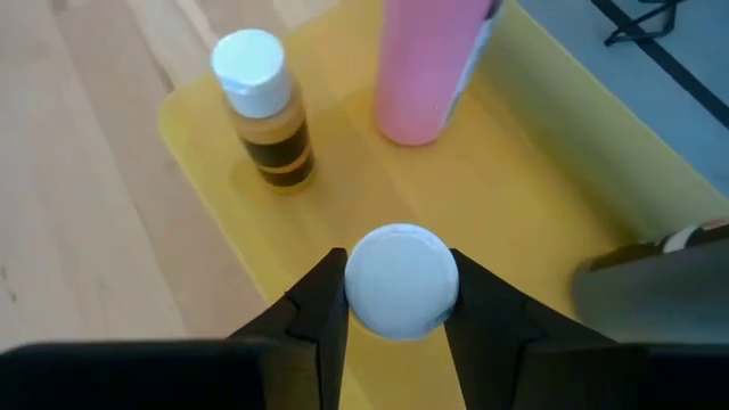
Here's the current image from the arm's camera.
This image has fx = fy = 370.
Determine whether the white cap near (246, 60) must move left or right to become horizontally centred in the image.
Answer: Right.
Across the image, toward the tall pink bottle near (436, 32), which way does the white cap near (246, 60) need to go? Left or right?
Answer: Right.
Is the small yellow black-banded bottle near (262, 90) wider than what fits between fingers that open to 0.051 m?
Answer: No.
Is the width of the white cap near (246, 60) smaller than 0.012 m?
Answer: No.
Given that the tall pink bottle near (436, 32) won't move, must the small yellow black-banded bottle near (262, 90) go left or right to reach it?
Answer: Right.
